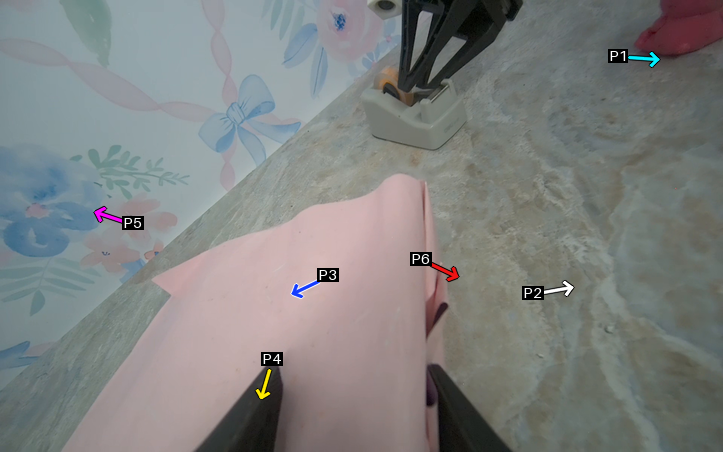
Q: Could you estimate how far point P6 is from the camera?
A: 16.8 centimeters
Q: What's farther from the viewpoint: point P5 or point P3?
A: Point P5
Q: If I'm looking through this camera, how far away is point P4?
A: 7.6 centimeters
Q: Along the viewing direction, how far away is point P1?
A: 20.3 centimeters
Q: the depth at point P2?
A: 13.5 centimeters
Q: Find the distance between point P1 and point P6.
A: 23.7 centimeters
